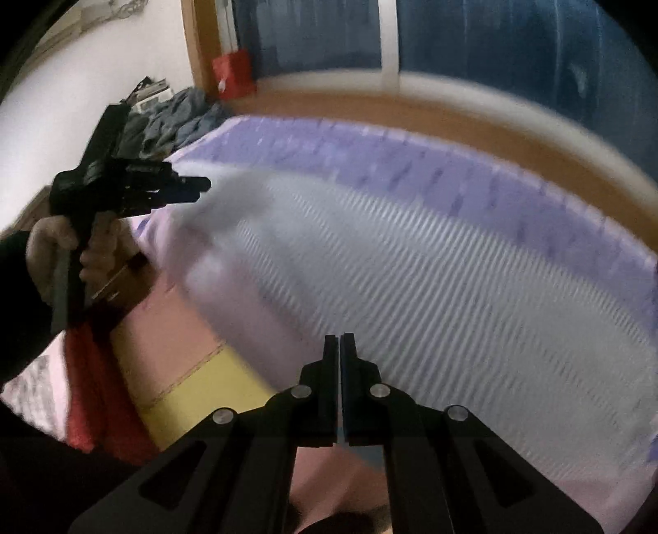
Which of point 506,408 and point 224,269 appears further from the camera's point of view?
point 224,269

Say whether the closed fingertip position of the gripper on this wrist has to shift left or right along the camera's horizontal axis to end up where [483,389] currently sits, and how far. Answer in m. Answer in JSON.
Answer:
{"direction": "right", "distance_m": 0.096}

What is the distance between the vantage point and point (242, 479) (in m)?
0.043

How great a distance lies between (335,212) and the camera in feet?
0.824

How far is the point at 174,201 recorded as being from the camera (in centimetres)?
24.7

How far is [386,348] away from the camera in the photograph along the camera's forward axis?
0.156 m

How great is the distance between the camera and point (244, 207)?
27.2 cm

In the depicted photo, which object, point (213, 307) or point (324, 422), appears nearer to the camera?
point (324, 422)

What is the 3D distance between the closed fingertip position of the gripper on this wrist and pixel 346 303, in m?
0.055

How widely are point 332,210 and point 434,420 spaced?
22.1 centimetres

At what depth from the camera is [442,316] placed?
0.167 metres

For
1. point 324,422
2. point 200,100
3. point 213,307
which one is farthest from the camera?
point 200,100

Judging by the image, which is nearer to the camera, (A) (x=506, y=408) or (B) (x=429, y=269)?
(A) (x=506, y=408)

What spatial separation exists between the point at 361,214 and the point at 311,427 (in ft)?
0.701

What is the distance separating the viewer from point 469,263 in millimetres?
197

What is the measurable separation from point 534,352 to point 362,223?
191 millimetres

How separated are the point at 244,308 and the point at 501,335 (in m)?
0.195

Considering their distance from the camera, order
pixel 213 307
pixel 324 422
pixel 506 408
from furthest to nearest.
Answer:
pixel 213 307, pixel 506 408, pixel 324 422

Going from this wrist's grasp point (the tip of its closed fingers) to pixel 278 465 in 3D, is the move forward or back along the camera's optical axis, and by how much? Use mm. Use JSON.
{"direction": "back", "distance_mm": 81}

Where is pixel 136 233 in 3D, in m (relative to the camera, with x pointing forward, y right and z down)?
(0.293, -0.292, -0.066)

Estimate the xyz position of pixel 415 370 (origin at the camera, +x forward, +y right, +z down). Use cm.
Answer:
(14.6, 5.3, 5.9)

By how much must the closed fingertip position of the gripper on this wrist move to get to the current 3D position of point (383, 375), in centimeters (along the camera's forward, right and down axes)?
(1.7, 3.2, 2.4)

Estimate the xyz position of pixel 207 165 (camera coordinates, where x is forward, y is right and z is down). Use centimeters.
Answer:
(38.6, -22.4, -20.2)

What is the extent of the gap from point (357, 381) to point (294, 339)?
85 mm

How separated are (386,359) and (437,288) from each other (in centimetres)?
7.1

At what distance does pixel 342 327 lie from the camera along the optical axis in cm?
16.9

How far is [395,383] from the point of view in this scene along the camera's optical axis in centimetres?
14.1
